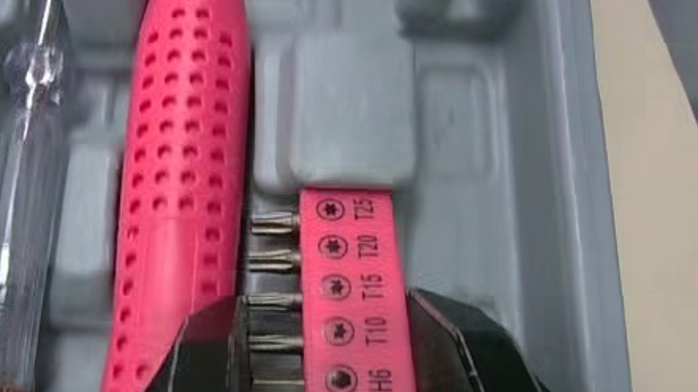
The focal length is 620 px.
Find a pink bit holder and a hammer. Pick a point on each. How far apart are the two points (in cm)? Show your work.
Pink bit holder: pixel (363, 342), depth ≈ 9.1 cm
Hammer: pixel (182, 193), depth ≈ 10.1 cm
Offset across the image ≈ 3.6 cm
Depth offset = 10.1 − 9.1 = 1.0 cm
Distance = √(offset across the image² + depth offset²) = √(3.6² + 1.0²) = 3.7 cm
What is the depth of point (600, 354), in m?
0.09
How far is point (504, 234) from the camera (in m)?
0.12
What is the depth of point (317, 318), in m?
0.09
